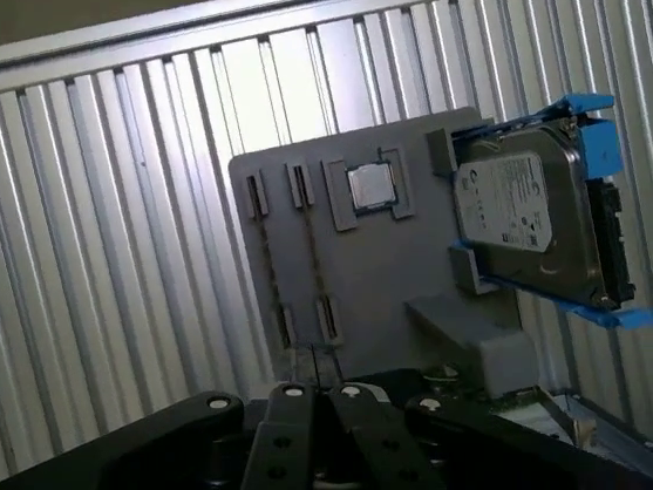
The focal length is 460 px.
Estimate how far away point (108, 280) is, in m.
0.374
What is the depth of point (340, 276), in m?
0.372
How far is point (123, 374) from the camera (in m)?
0.378
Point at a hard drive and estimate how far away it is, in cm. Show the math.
Position in the image: (537, 202)
Edge pixels: (531, 116), (549, 297)
Size in pixels = √((549 - 531)² + (297 - 116)²) = 182 px
Physical size ≈ 10.6 cm
Depth = focal length · physical size / size in pixels = 460 · 10.6 / 182 = 26.8 cm
